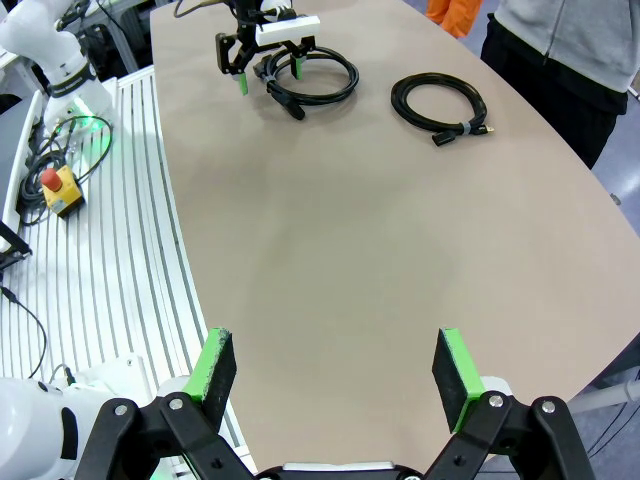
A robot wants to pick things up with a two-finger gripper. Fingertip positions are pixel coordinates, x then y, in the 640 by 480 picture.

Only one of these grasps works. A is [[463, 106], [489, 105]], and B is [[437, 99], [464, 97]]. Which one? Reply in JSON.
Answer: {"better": "A", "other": "misses"}

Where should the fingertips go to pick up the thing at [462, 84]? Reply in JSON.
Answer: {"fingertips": [[467, 113], [490, 121]]}

